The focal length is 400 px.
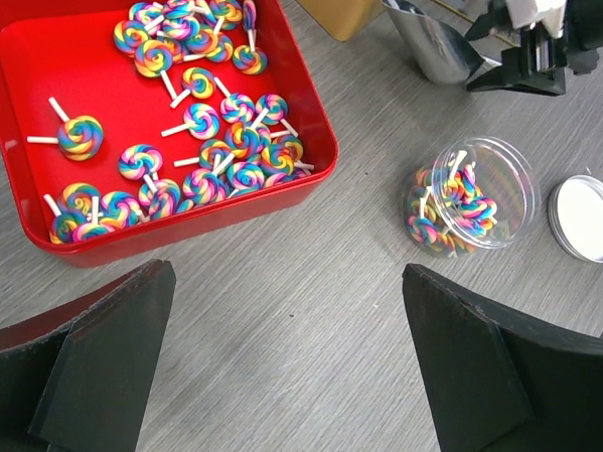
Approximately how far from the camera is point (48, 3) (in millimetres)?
268

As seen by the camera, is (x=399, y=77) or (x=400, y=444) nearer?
(x=400, y=444)

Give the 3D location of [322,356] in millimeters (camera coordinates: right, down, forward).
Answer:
(15, 92, 277)

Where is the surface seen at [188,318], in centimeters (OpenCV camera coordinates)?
(-7.4, 6.1, 25.8)

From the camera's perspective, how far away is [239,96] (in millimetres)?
299

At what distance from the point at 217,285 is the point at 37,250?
0.114m

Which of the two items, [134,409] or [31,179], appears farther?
[31,179]

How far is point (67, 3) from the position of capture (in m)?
0.273

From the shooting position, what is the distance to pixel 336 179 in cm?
31.5

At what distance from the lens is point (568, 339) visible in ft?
0.256

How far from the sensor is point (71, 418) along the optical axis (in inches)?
3.18

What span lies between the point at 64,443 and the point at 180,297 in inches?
7.24

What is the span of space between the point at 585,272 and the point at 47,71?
1.563 feet

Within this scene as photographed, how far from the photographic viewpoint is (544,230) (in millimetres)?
366

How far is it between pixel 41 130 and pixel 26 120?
0.012 m

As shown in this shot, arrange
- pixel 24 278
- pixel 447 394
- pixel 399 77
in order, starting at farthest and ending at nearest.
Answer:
1. pixel 399 77
2. pixel 24 278
3. pixel 447 394

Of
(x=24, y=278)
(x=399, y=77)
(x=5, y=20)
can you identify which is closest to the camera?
(x=24, y=278)

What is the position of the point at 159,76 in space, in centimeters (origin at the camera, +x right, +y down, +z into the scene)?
(-10.4, -10.9, 28.5)

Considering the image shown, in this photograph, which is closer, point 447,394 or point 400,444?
point 447,394

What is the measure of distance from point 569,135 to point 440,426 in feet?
1.333

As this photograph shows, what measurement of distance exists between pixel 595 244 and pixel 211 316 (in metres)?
0.362

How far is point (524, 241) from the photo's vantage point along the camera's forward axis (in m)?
0.357

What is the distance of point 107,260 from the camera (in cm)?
24.3
